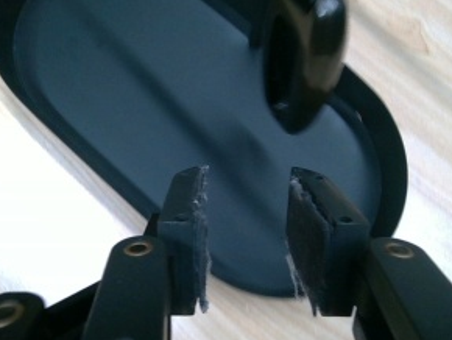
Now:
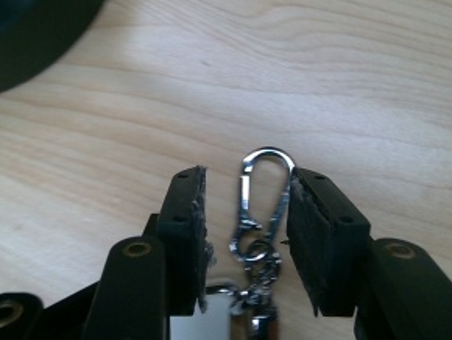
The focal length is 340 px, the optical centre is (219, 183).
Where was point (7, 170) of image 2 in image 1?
out of view
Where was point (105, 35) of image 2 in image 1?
hidden
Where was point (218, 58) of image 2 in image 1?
hidden
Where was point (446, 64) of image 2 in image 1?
out of view
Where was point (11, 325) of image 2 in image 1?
on the gripper
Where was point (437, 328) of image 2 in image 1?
on the gripper
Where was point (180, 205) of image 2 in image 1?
on the gripper
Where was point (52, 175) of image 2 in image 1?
out of view
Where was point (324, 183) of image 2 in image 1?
on the gripper
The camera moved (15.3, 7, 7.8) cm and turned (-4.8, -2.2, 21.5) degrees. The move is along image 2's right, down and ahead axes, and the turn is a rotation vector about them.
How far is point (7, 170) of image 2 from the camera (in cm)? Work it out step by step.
In image 1: out of view, so can't triangulate
Depth by eye ≈ 14.0 cm
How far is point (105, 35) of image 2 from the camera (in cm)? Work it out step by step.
In image 1: hidden, so can't triangulate
Depth by eye ≈ 14.3 cm
